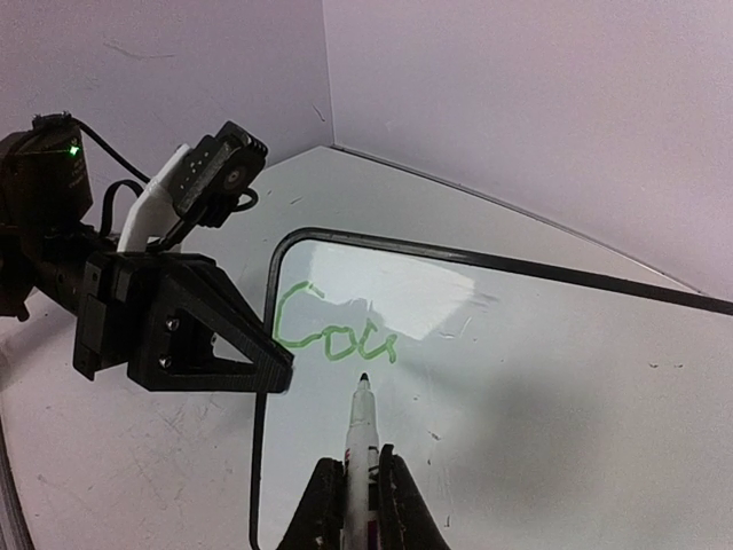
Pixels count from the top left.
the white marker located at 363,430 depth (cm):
10.6
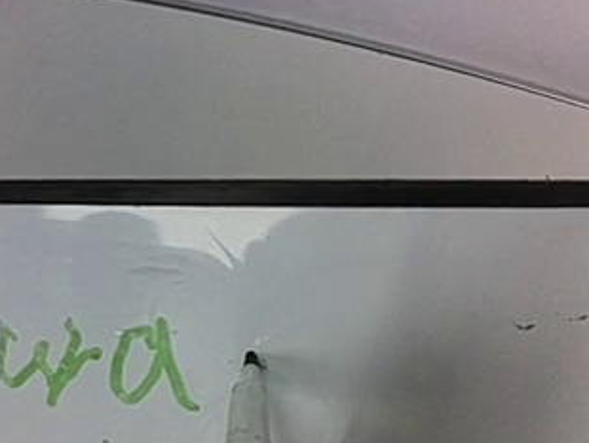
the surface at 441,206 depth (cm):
13.4
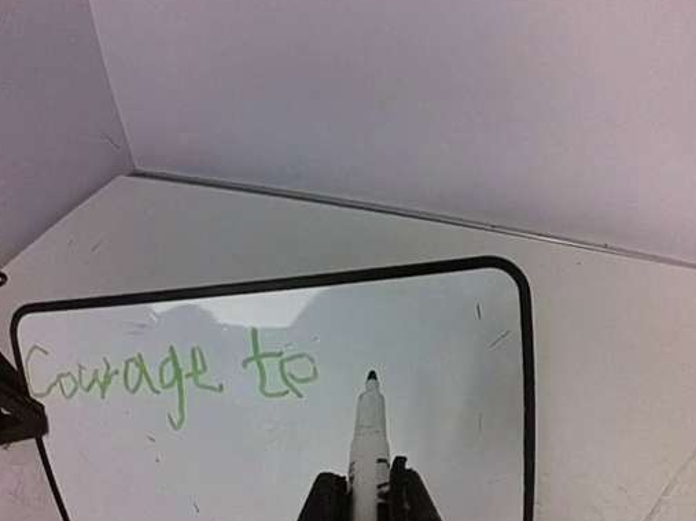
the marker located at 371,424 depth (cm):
11.5
